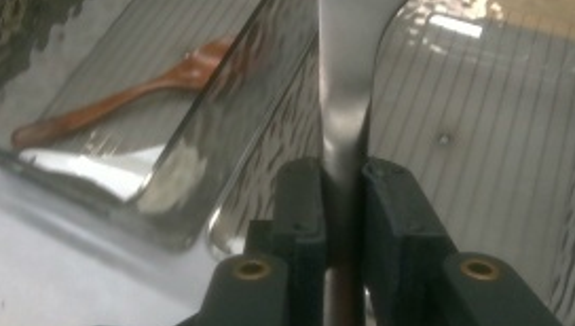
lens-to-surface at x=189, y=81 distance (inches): 11.9
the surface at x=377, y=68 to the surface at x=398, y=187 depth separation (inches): 8.9
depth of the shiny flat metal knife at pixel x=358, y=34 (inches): 3.4
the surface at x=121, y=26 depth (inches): 13.9
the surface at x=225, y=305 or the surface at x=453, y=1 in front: surface at x=225, y=305
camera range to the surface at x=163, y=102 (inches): 12.4
